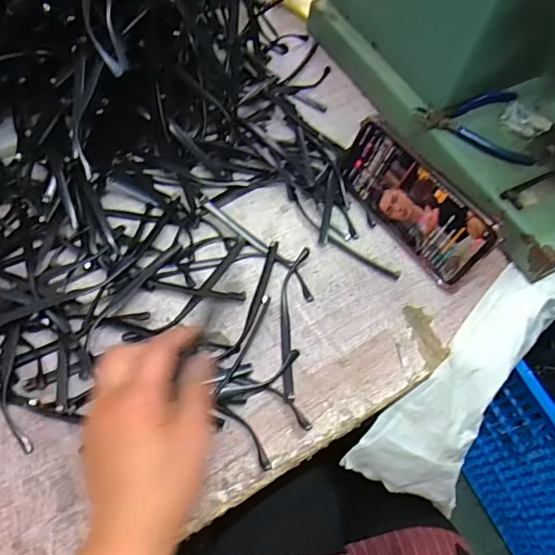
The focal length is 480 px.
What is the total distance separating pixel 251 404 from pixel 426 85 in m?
0.370

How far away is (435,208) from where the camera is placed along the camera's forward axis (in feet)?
1.419

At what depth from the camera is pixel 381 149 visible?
452mm

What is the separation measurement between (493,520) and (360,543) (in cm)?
71.8

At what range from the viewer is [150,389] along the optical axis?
0.878 feet

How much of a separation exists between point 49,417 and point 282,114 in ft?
1.248

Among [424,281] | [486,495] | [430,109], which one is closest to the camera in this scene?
[424,281]

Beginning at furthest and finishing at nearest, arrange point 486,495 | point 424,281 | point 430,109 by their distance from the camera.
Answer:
point 486,495 → point 430,109 → point 424,281

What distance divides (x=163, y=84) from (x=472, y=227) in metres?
0.329

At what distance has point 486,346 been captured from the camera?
16.82 inches

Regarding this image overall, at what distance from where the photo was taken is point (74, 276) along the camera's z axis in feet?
1.380

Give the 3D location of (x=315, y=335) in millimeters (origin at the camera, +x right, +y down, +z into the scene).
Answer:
(33, 50, 420)

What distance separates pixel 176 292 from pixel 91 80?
0.193 m

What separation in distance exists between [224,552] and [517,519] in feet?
2.586

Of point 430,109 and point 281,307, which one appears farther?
point 430,109

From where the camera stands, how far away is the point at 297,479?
0.464 m

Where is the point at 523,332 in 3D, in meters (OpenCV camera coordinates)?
(0.225, 0.050, 0.442)

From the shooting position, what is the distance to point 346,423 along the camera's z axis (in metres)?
0.384

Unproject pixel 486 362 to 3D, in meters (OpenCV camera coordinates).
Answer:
(0.185, 0.075, 0.426)

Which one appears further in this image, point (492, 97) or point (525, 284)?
point (492, 97)

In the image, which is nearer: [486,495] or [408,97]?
[408,97]

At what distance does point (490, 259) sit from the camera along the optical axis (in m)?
0.478

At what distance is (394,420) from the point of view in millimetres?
418
